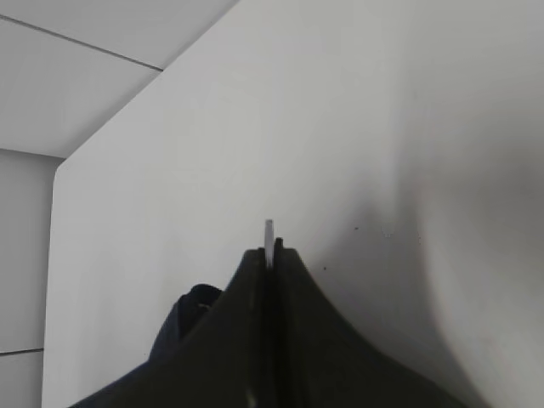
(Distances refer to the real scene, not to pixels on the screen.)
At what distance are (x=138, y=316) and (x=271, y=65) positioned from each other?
283 millimetres

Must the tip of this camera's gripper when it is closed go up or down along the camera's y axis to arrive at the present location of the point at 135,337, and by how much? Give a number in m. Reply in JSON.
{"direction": "down", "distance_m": 0.123}

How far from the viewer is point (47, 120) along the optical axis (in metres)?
0.562

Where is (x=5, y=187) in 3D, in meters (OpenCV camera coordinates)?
(-0.454, -0.002, 0.711)

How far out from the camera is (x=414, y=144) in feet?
0.637

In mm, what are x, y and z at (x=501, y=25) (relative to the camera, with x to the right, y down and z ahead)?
(94, -67, 173)

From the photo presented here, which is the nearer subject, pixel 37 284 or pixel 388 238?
pixel 388 238

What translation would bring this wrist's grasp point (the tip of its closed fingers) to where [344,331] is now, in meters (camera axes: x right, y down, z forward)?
(0.014, 0.001, -0.044)

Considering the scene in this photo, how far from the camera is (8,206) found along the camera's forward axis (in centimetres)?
70.9

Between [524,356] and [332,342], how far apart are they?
0.384 ft

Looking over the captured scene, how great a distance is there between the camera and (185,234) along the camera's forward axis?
14.31 inches

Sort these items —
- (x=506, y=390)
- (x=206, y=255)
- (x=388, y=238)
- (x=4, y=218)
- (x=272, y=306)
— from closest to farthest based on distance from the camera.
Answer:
1. (x=272, y=306)
2. (x=506, y=390)
3. (x=388, y=238)
4. (x=206, y=255)
5. (x=4, y=218)

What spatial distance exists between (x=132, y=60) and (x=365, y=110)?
0.303 m

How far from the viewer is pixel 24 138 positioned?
0.617m

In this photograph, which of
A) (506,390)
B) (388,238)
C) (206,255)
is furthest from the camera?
(206,255)

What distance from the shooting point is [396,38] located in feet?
0.700

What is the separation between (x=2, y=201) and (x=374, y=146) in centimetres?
70.7

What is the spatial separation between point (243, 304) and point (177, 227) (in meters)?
0.302

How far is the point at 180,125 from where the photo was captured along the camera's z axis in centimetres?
39.6

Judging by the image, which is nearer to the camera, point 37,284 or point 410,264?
point 410,264

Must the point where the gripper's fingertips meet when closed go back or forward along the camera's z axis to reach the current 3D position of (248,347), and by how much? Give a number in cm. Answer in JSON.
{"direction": "back", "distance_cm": 5.0}

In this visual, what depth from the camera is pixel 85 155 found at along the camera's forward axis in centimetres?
62.1

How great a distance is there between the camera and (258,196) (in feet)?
0.936

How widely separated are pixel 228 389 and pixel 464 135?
6.07 inches

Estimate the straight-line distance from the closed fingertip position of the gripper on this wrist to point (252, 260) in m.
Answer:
0.018

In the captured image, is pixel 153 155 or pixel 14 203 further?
pixel 14 203

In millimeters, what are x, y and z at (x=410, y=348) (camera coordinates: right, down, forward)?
(60, 71, 186)
